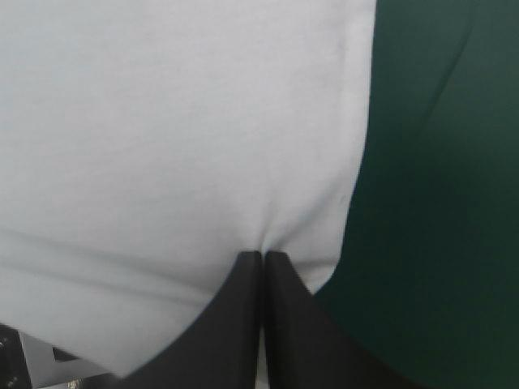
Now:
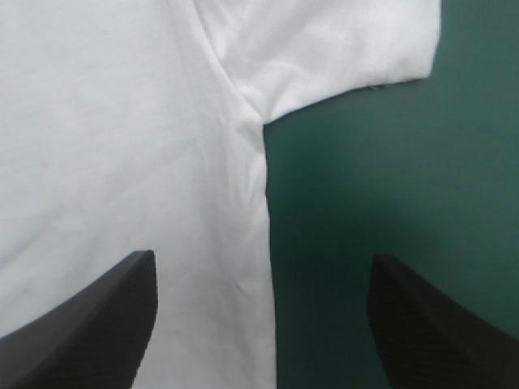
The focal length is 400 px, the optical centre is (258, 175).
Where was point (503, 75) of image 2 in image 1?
out of view
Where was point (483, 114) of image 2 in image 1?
out of view
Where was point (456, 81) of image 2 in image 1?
out of view
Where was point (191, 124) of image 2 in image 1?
out of view
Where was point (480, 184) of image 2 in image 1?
out of view
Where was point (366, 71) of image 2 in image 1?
out of view
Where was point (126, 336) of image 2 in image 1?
on the gripper
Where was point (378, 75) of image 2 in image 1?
out of view
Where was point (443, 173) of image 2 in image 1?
out of view
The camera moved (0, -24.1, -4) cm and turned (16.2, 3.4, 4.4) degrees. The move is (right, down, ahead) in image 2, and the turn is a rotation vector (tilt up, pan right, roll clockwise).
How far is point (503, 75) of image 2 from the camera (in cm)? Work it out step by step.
Match in image 1: out of view, so can't triangulate
Estimated depth ≈ 14.7 cm
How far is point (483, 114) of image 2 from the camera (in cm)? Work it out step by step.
Match in image 1: out of view, so can't triangulate
Estimated depth ≈ 14.9 cm
